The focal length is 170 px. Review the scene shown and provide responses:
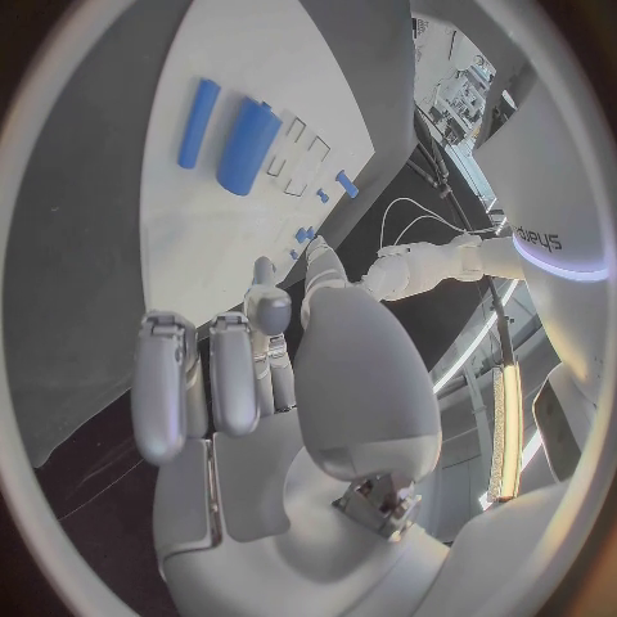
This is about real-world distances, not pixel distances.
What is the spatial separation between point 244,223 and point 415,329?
113.6 centimetres

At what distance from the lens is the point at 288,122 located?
0.128 metres

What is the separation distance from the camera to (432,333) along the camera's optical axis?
94.9cm

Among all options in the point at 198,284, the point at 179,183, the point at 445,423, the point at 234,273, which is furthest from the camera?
the point at 445,423

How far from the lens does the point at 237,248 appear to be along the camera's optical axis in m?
0.239

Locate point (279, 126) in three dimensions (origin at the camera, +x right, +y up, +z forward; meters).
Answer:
(-0.017, 0.110, 0.104)

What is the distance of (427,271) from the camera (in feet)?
1.249

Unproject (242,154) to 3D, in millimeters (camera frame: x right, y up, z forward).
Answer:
(-45, 92, 107)

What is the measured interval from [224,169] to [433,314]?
1.208m

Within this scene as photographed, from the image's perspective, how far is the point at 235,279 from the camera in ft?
1.005

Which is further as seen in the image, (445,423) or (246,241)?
(445,423)

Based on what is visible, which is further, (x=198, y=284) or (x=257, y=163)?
(x=198, y=284)

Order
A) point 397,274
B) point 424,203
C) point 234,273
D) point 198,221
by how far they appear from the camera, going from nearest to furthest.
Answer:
point 198,221 < point 234,273 < point 397,274 < point 424,203

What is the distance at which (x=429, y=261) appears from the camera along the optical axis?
0.379 metres

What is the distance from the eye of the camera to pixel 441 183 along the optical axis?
0.527 meters

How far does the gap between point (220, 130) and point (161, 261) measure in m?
0.119

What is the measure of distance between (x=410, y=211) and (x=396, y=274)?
0.453 meters

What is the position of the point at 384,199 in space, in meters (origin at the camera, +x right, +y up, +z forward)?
(0.371, 0.387, 0.671)

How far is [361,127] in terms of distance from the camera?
0.700 ft

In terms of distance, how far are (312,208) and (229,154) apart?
0.229 meters

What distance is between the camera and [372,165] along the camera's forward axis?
355 millimetres

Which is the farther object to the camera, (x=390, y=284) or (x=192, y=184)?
(x=390, y=284)
